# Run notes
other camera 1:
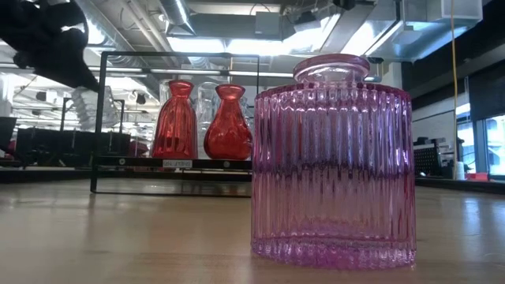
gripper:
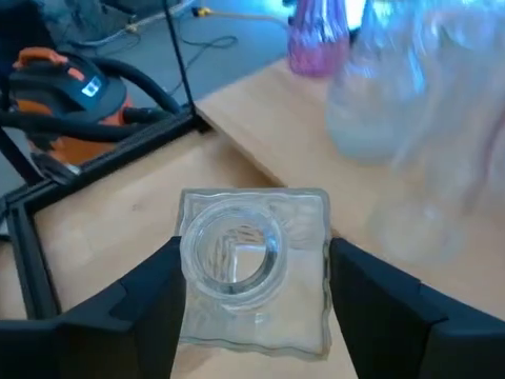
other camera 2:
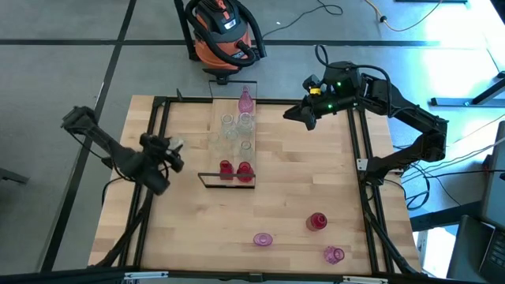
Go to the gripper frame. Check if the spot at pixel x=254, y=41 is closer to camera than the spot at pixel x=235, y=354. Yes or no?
No.
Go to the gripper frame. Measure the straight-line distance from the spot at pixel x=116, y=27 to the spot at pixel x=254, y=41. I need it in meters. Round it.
1.3
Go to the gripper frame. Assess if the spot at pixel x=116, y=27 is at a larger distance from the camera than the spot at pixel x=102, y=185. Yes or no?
Yes.
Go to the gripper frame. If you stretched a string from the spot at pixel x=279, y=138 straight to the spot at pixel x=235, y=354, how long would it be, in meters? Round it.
0.2
